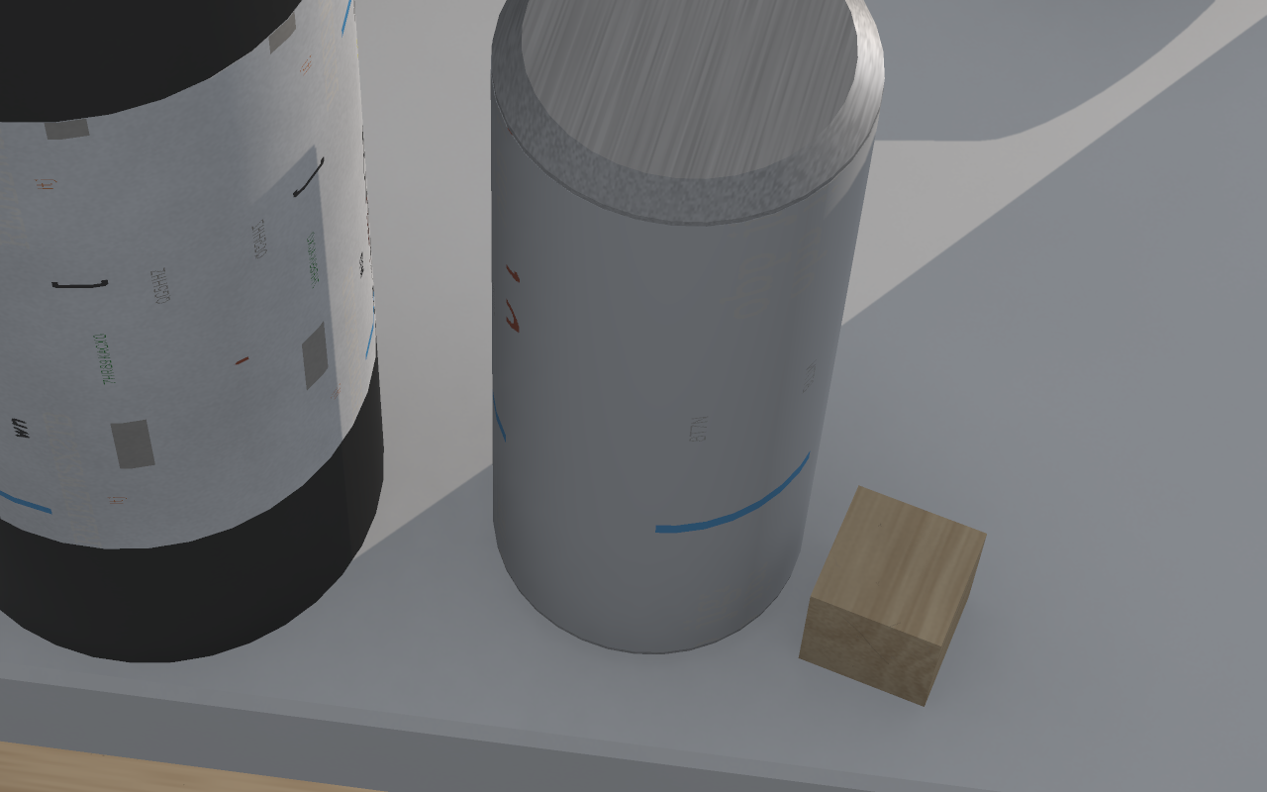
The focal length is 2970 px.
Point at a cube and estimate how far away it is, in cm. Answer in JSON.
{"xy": [891, 595], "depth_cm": 47.9}
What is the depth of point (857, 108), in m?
0.393
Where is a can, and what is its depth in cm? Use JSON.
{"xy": [668, 298], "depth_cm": 40.0}
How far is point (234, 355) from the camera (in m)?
0.423
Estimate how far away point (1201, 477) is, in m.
0.519
